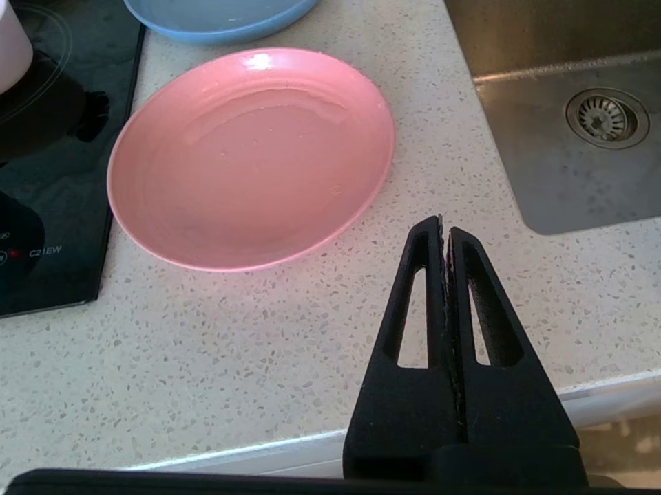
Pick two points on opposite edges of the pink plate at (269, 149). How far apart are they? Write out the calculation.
Real size ~ 20.3 cm
Edges: (121, 224), (380, 94)
Size in pixels = sqrt((380 - 121)**2 + (224 - 94)**2) = 290 px
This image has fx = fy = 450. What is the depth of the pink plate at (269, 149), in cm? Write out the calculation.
Distance from the camera = focal length * real size / size in pixels = 450 * 20.3 / 290 = 31.5 cm
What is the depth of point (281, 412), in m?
0.259
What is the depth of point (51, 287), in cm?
29.5
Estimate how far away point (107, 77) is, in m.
0.392
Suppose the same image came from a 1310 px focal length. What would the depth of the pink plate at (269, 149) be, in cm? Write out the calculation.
Distance from the camera = focal length * real size / size in pixels = 1310 * 20.3 / 290 = 91.7 cm
